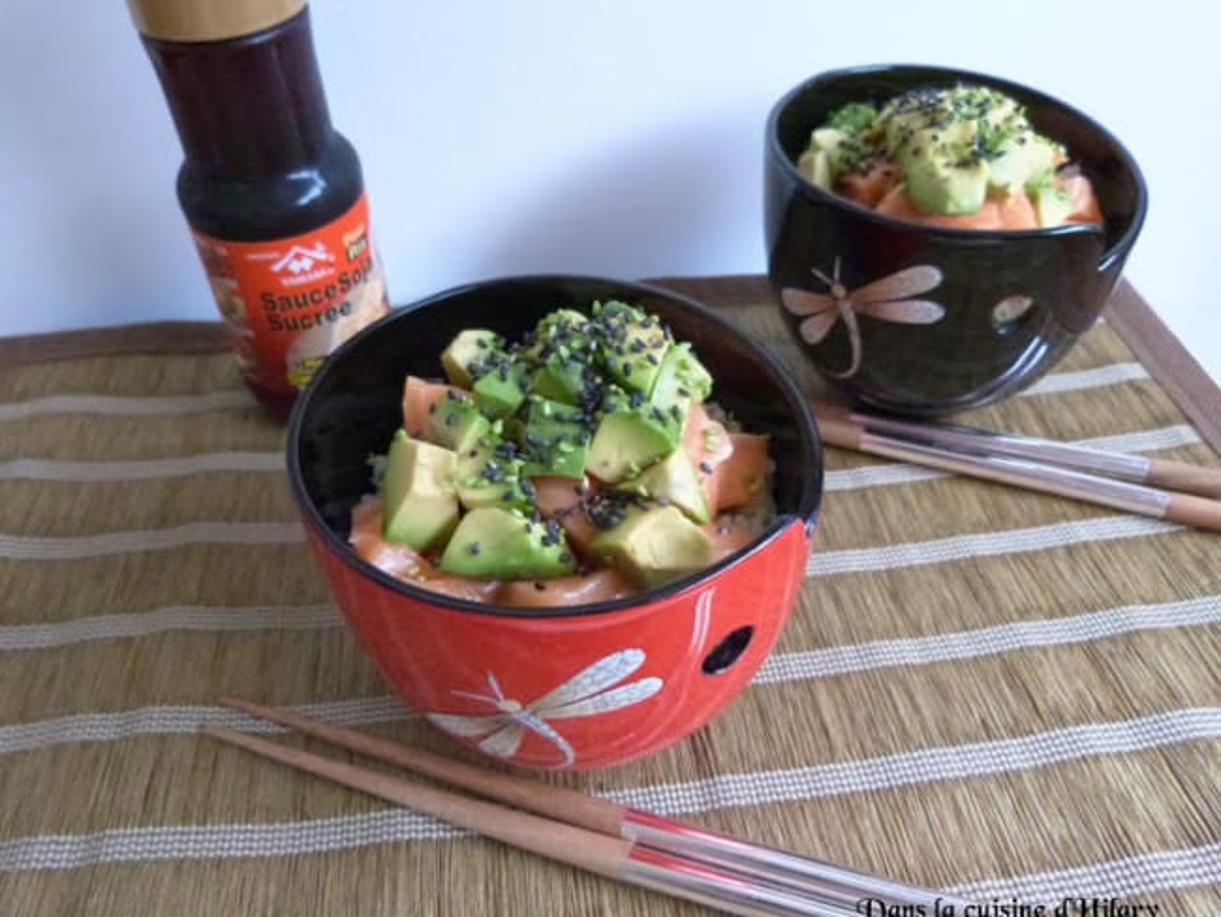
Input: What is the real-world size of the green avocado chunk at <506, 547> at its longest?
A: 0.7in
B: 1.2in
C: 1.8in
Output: B: 1.2in
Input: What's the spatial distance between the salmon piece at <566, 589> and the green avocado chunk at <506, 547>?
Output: 0.7in.
